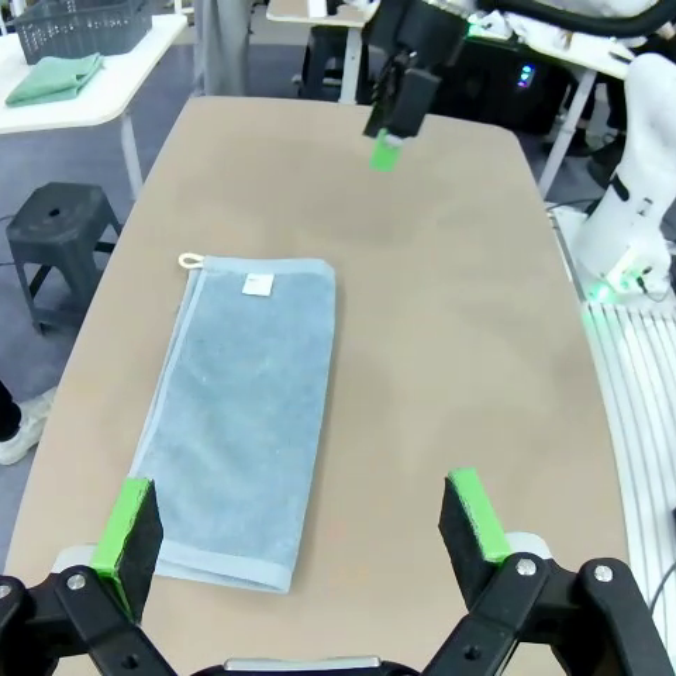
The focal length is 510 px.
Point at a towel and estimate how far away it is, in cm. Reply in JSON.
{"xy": [237, 409], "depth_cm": 49.4}
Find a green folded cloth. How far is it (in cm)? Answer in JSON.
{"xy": [55, 79], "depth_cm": 83.5}
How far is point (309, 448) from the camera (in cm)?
47.4
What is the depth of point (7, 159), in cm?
218.3
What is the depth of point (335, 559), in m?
0.416
